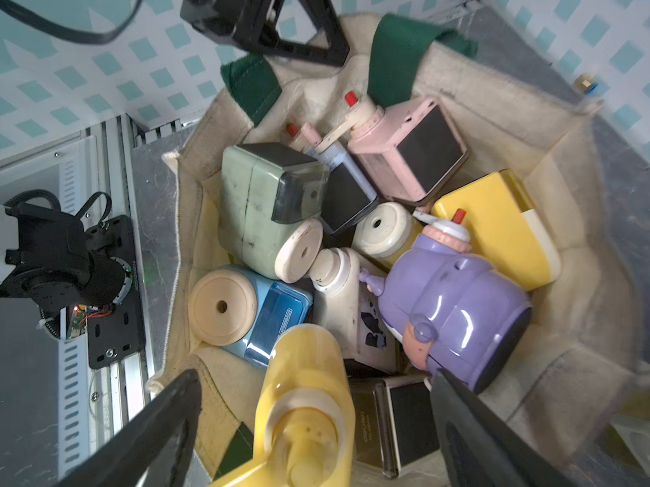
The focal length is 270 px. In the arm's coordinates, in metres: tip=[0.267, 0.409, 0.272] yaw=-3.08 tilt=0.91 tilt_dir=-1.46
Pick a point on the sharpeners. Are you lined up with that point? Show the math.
Sharpeners: at (258, 210)
Going straight down, the gripper lands at: (323, 388)
Offset right in the image ≈ -0.042 m
Offset up in the image ≈ 0.094 m
Image right, in the arm's axes = (cos(yaw), sin(yaw)) = (cos(-3.08), sin(-3.08)) = (-0.998, -0.062)
Image up, in the arm's axes = (-sin(yaw), cos(yaw)) = (0.062, -0.998)
Move = offset right × image right + offset up × image up = -0.042 × (-0.998, -0.062) + 0.094 × (0.062, -0.998) = (0.048, -0.091) m
New position = tip + move = (0.267, 0.409) + (0.048, -0.091) = (0.315, 0.318) m
Length of the move = √(0.048² + (-0.091)²) = 0.103 m
Lined up (within 0.02 m)? 0.103 ≥ 0.02, so no
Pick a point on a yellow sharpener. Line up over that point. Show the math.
Yellow sharpener: at (300, 413)
Going straight down, the gripper lands at: (323, 388)
Offset right in the image ≈ -0.009 m
Offset up in the image ≈ -0.008 m
Image right, in the arm's axes = (cos(yaw), sin(yaw)) = (cos(-3.08), sin(-3.08)) = (-0.998, -0.062)
Image up, in the arm's axes = (-sin(yaw), cos(yaw)) = (0.062, -0.998)
Move = offset right × image right + offset up × image up = -0.009 × (-0.998, -0.062) + (-0.008) × (0.062, -0.998) = (0.008, 0.009) m
New position = tip + move = (0.267, 0.409) + (0.008, 0.009) = (0.275, 0.418) m
Length of the move = √(0.008² + 0.009²) = 0.012 m
Lined up before moving (within 0.02 m)? 0.012 < 0.02, so yes
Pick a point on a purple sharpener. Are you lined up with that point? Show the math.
Purple sharpener: at (452, 303)
Going straight down, the gripper lands at: (323, 388)
Offset right in the image ≈ 0.070 m
Offset up in the image ≈ 0.038 m
Image right, in the arm's axes = (cos(yaw), sin(yaw)) = (cos(-3.08), sin(-3.08)) = (-0.998, -0.062)
Image up, in the arm's axes = (-sin(yaw), cos(yaw)) = (0.062, -0.998)
Move = offset right × image right + offset up × image up = 0.070 × (-0.998, -0.062) + 0.038 × (0.062, -0.998) = (-0.068, -0.042) m
New position = tip + move = (0.267, 0.409) + (-0.068, -0.042) = (0.199, 0.367) m
Length of the move = √((-0.068)² + (-0.042)²) = 0.080 m
Lined up (within 0.02 m)? 0.080 ≥ 0.02, so no
